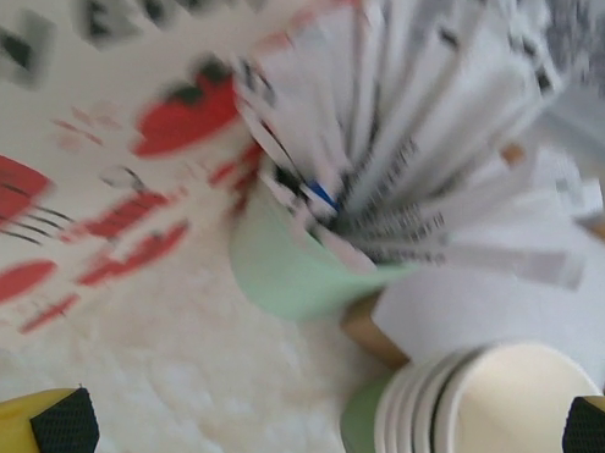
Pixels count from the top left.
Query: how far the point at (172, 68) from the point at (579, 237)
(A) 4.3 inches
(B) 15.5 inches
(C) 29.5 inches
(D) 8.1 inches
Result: B
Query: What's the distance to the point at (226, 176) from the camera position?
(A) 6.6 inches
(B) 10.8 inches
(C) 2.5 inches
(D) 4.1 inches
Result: B
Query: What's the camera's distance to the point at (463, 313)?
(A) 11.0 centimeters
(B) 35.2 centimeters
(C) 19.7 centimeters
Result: B
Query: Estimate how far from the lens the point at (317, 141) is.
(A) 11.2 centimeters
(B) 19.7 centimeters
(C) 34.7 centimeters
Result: B
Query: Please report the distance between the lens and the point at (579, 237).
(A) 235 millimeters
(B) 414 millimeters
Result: B
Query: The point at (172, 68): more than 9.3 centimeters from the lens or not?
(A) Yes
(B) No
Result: A
